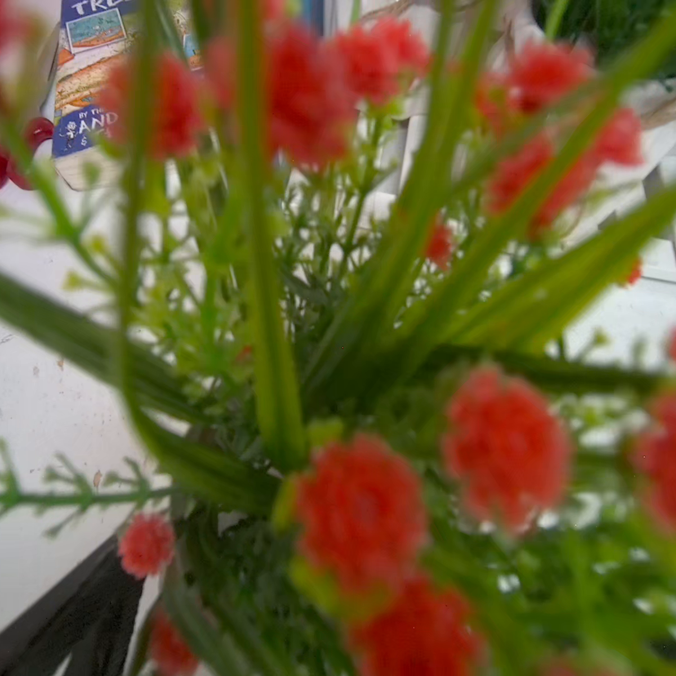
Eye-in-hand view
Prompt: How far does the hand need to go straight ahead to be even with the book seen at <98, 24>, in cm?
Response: approx. 28 cm

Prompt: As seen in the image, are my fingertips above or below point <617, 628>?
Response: above

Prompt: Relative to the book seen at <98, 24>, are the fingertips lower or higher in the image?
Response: lower

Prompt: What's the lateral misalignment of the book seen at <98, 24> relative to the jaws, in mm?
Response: 165 mm left

